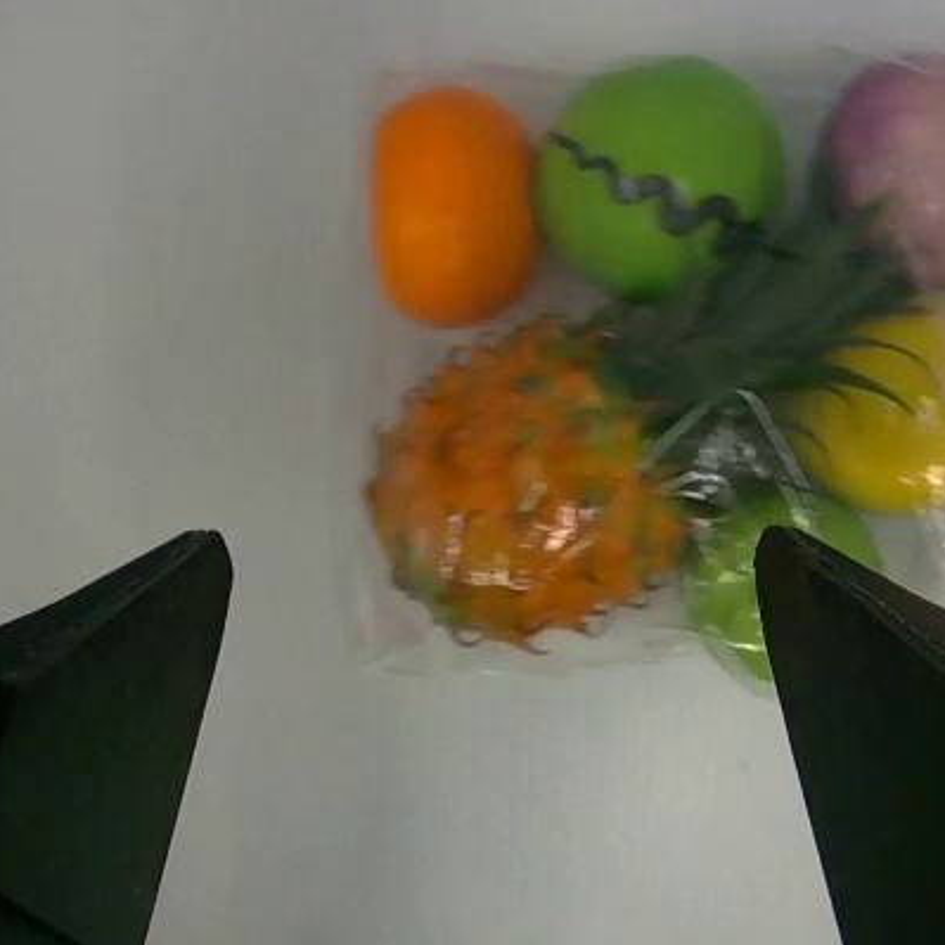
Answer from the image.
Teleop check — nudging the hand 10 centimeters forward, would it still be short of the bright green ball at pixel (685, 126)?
yes
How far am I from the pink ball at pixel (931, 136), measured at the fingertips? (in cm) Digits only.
21.7
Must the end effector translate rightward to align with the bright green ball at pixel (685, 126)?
yes
